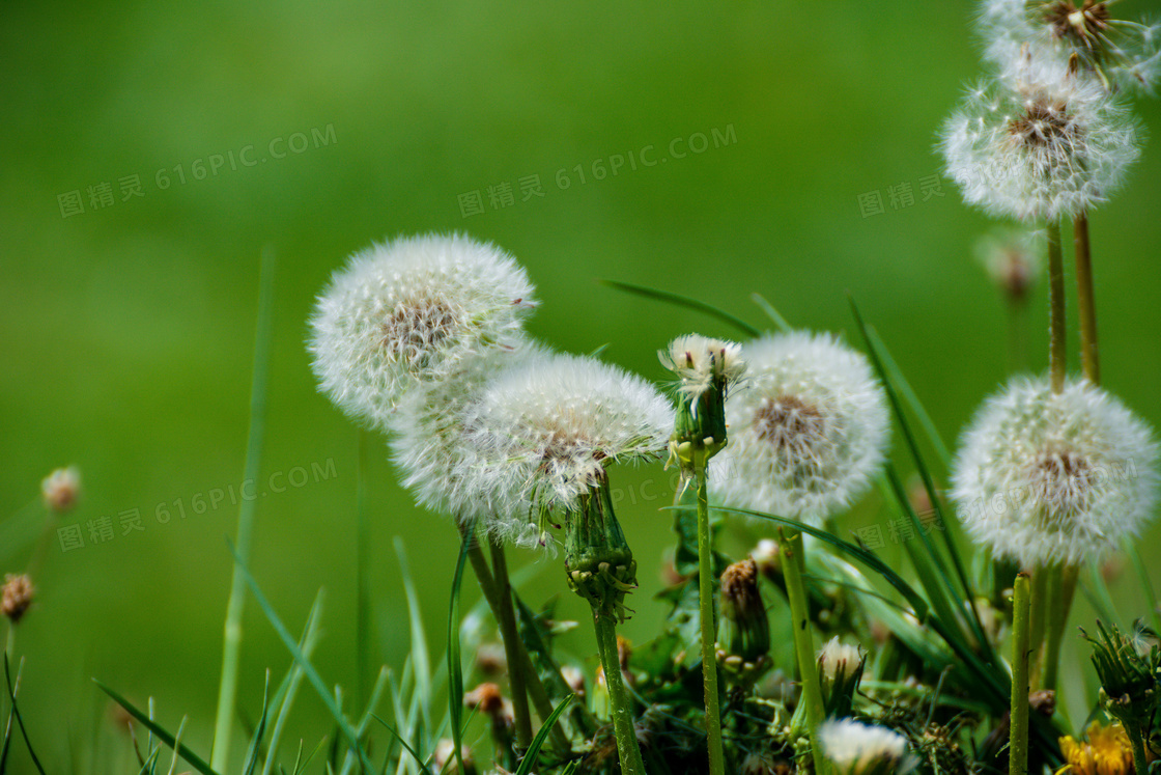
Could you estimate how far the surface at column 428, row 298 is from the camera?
28.5 cm.
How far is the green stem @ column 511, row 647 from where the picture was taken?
28.3 cm.
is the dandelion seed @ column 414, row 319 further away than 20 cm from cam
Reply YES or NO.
YES.
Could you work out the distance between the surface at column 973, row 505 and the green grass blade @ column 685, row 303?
7.5 cm.
